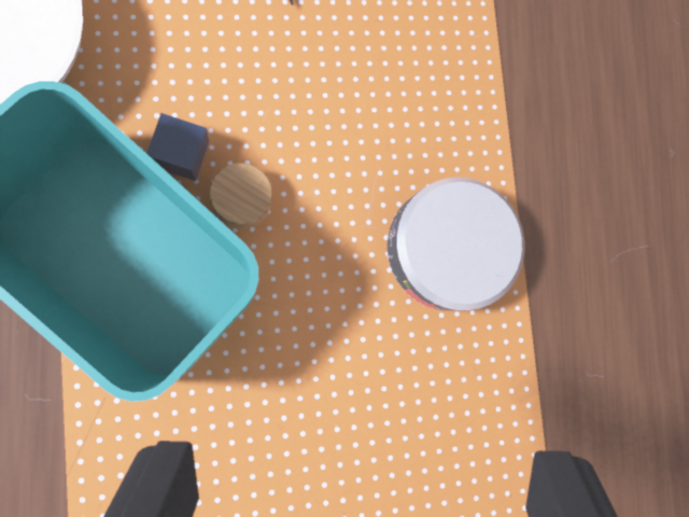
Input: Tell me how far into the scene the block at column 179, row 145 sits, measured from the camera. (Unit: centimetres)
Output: 34.1cm.
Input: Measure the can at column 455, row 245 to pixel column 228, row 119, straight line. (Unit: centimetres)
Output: 16.9cm.
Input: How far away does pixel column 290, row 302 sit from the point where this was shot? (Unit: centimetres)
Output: 37.0cm.
